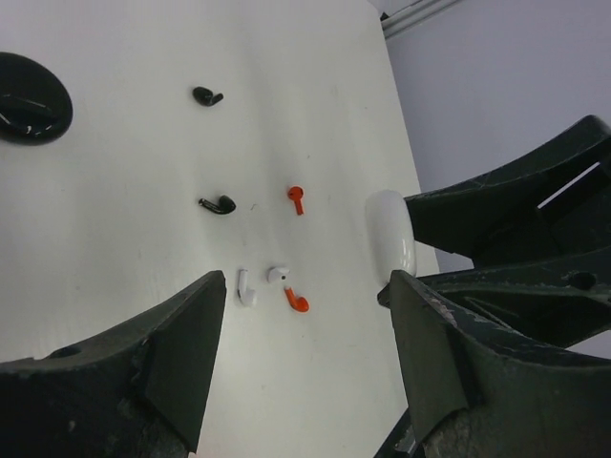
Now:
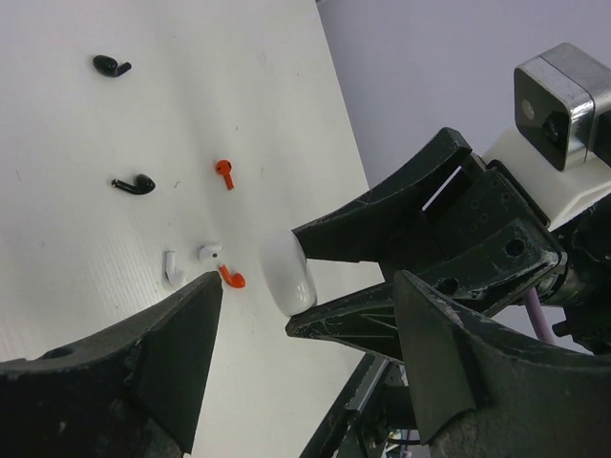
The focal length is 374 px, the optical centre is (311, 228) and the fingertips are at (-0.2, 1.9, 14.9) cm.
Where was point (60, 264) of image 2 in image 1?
[151, 274]
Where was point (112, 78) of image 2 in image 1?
[206, 107]
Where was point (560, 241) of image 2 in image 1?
out of view
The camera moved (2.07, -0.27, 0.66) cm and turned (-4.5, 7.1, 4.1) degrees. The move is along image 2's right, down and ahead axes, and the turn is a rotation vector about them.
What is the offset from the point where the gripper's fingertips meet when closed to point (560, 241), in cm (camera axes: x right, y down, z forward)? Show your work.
In image 1: out of view, so can't triangulate
Depth by eye ~ 22.4 cm
Right of the camera ~ 15.2 cm
Down from the camera ~ 0.8 cm
Offset = (right, down, depth) - fingertips = (15.2, 0.8, 22.4) - (-0.2, 1.9, 14.9) = (15.4, -1.1, 7.5) cm
If I closed now, would that point be between the fingertips? no
